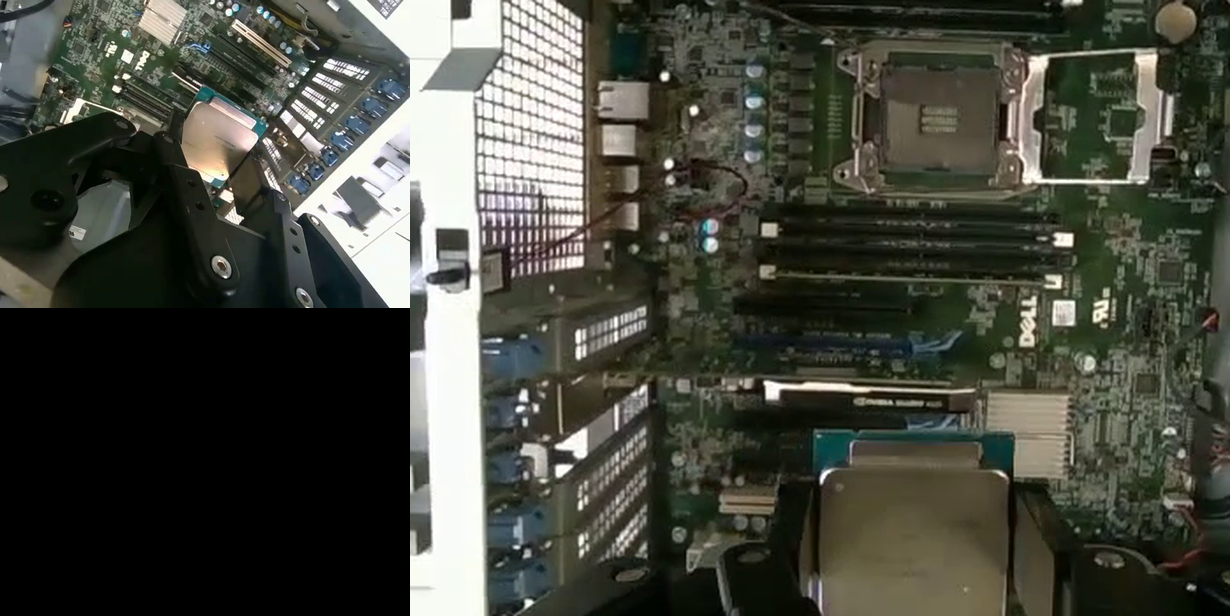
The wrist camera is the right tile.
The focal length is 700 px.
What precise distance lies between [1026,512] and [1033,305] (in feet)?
0.725

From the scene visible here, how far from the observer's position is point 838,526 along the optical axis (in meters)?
0.158

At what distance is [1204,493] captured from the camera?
0.357m

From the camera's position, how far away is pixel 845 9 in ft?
1.108

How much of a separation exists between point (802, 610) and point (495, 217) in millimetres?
197

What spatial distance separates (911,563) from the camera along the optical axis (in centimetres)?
15.8

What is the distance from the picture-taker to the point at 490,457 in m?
0.249

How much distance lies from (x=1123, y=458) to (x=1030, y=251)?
0.394ft

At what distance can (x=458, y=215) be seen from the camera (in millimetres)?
211

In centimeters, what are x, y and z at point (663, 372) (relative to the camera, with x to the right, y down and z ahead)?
(-6.7, 2.8, 30.8)

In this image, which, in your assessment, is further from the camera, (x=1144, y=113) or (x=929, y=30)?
(x=929, y=30)

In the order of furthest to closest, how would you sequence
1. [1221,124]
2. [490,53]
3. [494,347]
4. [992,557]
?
1. [1221,124]
2. [494,347]
3. [490,53]
4. [992,557]

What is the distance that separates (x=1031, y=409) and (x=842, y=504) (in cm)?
21.7

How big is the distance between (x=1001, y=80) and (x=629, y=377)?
0.224 metres

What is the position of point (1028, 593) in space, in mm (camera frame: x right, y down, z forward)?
(42, 57, 137)

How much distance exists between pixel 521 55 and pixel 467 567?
0.178m

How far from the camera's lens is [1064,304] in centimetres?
35.0

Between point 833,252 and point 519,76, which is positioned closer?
point 519,76

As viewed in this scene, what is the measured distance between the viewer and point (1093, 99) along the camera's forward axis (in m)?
0.337

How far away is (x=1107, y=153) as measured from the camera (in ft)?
1.112

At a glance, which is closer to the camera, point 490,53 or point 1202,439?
point 490,53

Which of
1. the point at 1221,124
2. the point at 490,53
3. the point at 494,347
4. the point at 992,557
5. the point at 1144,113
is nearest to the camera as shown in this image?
the point at 992,557

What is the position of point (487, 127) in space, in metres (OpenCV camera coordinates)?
(-0.112, -0.061, 0.239)
